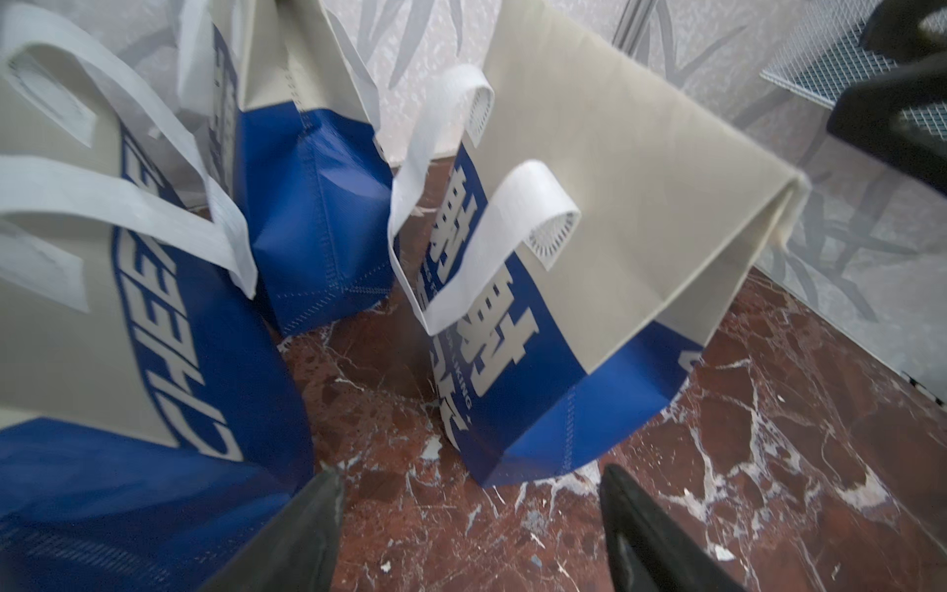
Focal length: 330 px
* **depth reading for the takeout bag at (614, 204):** 4.3 inches
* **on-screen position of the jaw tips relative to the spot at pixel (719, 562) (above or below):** above
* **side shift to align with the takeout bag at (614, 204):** right: 1.9 inches
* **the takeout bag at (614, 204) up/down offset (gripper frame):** up: 2.5 inches
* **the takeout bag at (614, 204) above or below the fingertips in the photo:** above
